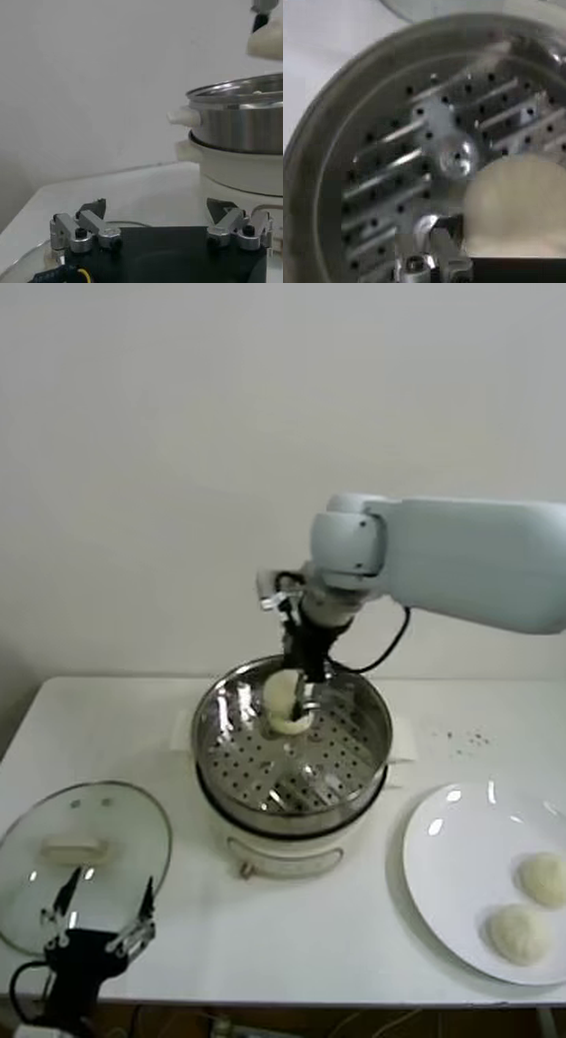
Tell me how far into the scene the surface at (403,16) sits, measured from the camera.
From the lens, the surface at (403,16) is about 20 inches away.
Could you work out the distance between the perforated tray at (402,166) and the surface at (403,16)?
The perforated tray at (402,166) and the surface at (403,16) sit about 10 inches from each other.
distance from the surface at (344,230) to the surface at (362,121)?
Measured point to point, the surface at (344,230) and the surface at (362,121) are 4 inches apart.
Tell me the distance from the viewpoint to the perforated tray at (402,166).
Seen from the camera, the perforated tray at (402,166) lies at a depth of 13 inches.
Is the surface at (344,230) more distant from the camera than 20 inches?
No
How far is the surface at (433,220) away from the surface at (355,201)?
distance from the surface at (433,220) to the surface at (355,201) is roughly 3 inches
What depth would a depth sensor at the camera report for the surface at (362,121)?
The surface at (362,121) sits 13 inches from the camera.
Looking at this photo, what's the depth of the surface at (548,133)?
The surface at (548,133) has a depth from the camera of 13 inches.
